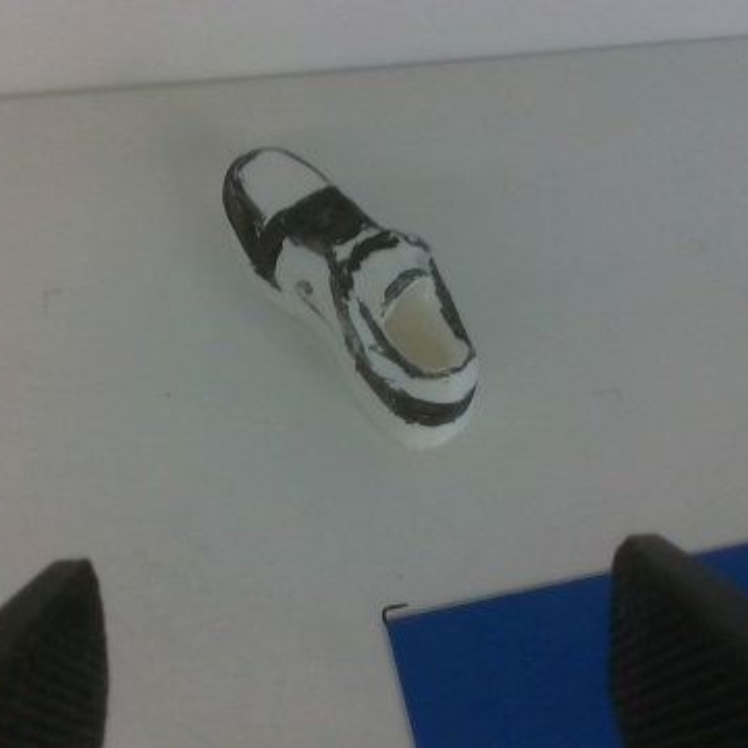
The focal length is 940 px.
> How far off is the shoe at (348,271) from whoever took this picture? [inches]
About 15.4 inches.
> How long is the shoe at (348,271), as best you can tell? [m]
Maybe 0.160 meters.
